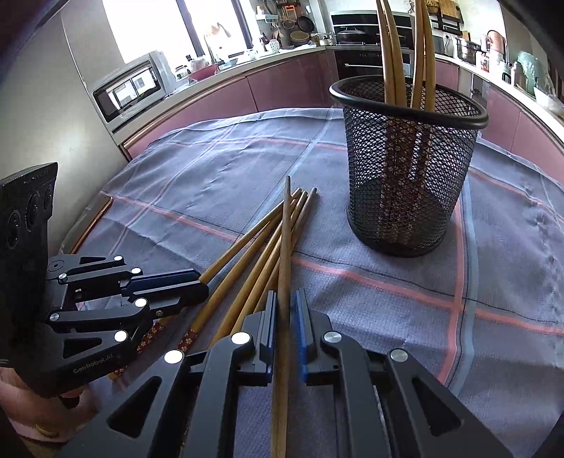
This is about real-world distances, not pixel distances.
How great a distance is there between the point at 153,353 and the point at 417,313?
180 millimetres

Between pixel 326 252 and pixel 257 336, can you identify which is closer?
pixel 257 336

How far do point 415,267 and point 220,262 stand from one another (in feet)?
0.446

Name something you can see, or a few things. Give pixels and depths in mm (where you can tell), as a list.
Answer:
- chopstick [284,240]: 145 mm
- black mesh cup [409,169]

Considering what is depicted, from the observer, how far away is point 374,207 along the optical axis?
118 millimetres

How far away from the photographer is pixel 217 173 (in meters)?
0.246

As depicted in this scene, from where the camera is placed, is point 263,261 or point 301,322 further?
point 263,261

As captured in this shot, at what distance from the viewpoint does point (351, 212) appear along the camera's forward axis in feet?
0.485

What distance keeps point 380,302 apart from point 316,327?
50 millimetres

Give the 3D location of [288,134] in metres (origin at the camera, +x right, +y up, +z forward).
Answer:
(0.007, 0.148, 0.265)

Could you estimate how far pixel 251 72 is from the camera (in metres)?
0.883

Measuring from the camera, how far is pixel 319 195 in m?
0.182

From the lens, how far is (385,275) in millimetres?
124

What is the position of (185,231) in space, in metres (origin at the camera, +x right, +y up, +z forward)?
(-0.095, 0.012, 0.195)

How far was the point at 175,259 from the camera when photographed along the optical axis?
0.176 meters

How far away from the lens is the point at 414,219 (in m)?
0.107

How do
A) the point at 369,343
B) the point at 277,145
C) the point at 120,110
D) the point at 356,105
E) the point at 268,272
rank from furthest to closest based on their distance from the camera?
the point at 120,110, the point at 277,145, the point at 268,272, the point at 369,343, the point at 356,105

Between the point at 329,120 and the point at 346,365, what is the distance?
0.973 feet
